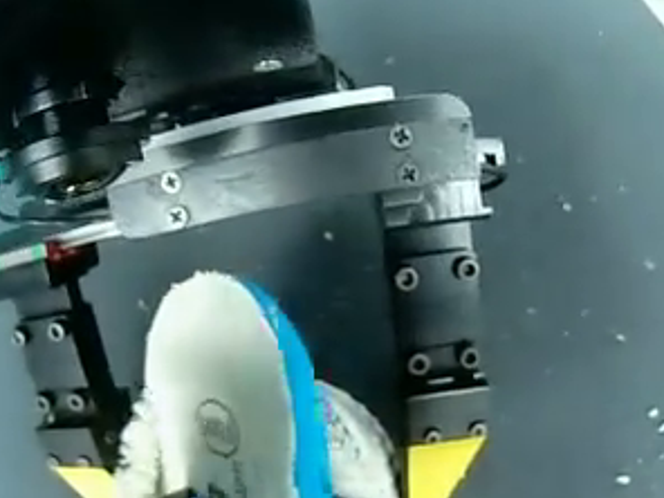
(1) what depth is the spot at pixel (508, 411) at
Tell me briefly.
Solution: Estimated at 13.6 centimeters.
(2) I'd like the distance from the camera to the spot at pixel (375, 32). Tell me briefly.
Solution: About 21.0 centimeters.
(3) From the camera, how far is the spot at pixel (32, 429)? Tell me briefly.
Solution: Roughly 15.3 centimeters from the viewpoint.
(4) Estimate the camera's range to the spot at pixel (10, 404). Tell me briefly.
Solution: Looks like 15.9 centimeters.
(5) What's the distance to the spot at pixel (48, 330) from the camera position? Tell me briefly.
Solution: Approximately 10.5 centimeters.
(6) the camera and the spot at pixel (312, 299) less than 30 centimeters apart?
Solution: Yes.
